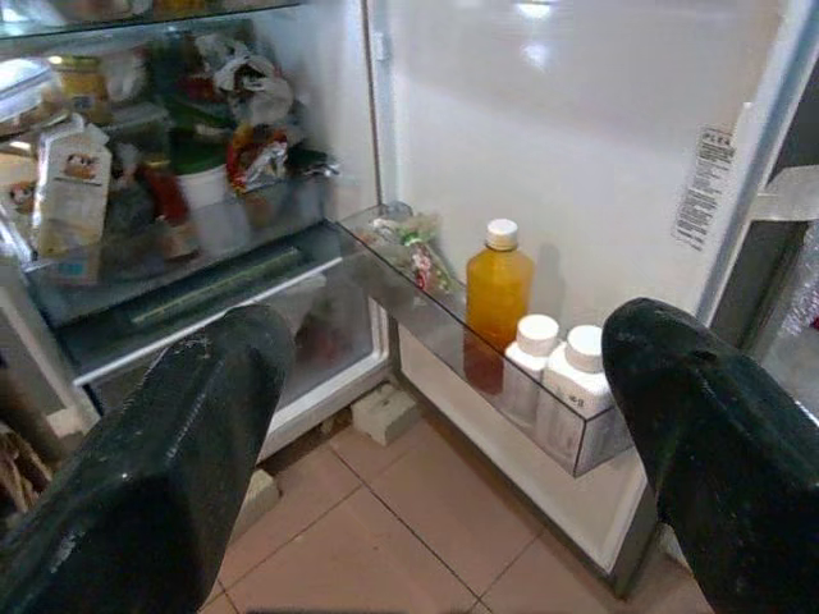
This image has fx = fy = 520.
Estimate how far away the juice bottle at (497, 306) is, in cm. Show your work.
True span ≈ 5.6 cm
Edges: (467, 305), (526, 307)
Apparent span = √((526 - 467)² + (307 - 305)²) = 59 px
Distance from the camera = focal length · true span / apparent span = 520 · 5.6 / 59 = 49.4 cm
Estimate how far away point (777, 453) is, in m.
0.06
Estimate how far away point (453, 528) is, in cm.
85.9
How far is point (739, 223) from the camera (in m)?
0.36
